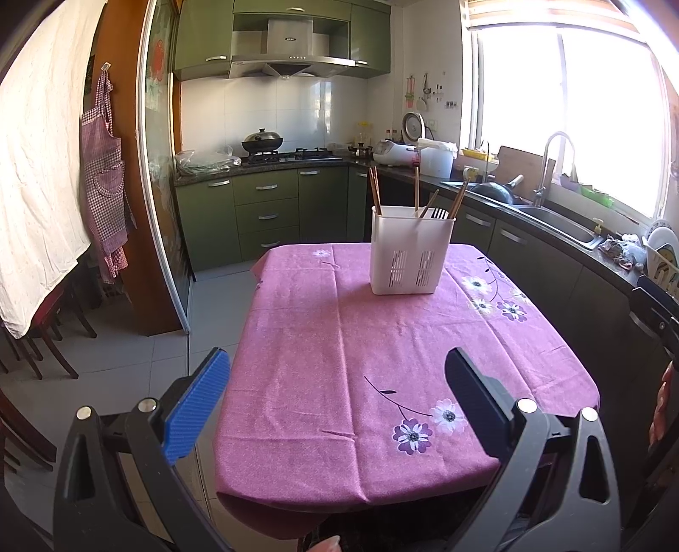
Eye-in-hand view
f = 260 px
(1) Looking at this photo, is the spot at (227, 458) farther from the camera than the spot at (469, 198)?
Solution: no
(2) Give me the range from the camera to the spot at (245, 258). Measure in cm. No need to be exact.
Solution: 191 cm
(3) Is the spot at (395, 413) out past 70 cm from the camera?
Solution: no
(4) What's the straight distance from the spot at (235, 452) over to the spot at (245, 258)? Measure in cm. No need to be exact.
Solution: 182 cm
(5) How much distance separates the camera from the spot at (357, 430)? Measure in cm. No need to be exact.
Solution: 26 cm
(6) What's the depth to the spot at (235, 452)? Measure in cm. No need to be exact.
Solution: 23 cm
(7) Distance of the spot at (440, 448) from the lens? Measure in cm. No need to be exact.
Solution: 24 cm
